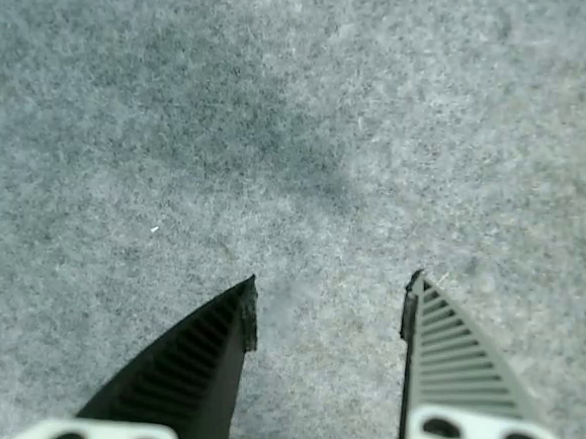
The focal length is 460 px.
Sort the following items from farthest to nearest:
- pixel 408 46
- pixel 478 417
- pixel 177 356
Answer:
pixel 408 46 → pixel 177 356 → pixel 478 417

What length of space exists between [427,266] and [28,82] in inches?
5.89

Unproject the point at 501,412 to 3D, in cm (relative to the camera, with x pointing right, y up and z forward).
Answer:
(3.5, -3.3, 7.8)

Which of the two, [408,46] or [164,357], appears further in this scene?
[408,46]

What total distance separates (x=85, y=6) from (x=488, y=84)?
0.134 metres

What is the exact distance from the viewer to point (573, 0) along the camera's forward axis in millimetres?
145

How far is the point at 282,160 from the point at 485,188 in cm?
6.8

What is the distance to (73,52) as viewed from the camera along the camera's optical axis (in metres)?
0.153

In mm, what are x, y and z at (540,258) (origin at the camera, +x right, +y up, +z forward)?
(83, -13, 156)

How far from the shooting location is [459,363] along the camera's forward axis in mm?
91

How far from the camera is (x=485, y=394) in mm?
82

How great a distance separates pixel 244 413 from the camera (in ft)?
0.543

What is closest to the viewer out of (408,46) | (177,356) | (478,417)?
(478,417)

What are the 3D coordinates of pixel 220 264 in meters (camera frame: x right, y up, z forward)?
(-0.026, -0.016, 0.159)

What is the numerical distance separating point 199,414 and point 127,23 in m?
0.126

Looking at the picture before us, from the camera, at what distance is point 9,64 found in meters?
0.154

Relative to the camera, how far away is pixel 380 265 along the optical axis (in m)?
0.156

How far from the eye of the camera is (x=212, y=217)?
15.7cm

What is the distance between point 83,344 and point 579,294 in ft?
0.574

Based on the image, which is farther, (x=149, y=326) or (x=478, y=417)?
(x=149, y=326)

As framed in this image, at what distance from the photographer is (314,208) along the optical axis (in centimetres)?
15.5

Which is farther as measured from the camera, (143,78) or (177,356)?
(143,78)
